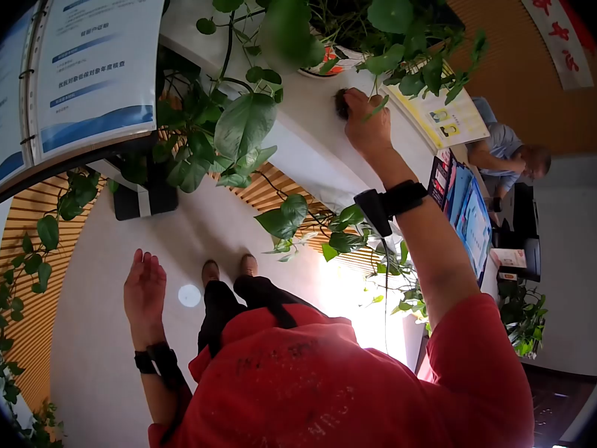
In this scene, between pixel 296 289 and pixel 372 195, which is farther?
pixel 296 289

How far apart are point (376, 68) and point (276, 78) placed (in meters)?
0.142

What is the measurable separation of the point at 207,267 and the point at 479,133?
1156mm

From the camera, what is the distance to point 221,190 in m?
1.111

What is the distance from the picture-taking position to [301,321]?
34.7 cm

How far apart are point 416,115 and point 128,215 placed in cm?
119.9

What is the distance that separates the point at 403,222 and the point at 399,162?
0.269ft

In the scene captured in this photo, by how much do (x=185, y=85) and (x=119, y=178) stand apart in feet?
2.457

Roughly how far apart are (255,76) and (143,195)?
993 millimetres

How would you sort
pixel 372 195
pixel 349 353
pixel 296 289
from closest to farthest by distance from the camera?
pixel 349 353
pixel 372 195
pixel 296 289

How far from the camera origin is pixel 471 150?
878 millimetres

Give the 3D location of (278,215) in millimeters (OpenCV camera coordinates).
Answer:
(-55, -23, 623)

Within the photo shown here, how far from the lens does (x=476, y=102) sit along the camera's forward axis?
0.936 m

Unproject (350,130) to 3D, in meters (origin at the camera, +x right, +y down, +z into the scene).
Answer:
(0.075, -0.137, 0.310)

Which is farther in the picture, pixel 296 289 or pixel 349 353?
pixel 296 289

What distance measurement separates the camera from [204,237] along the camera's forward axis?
3.663 feet

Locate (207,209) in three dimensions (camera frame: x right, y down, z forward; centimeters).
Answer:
(-46.2, -7.1, 110.0)

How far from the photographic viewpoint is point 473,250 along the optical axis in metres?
0.493

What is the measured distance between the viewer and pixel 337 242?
22.94 inches

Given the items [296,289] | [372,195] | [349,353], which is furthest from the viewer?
[296,289]

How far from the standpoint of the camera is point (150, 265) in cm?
33.0

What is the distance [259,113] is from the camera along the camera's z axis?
0.810 feet
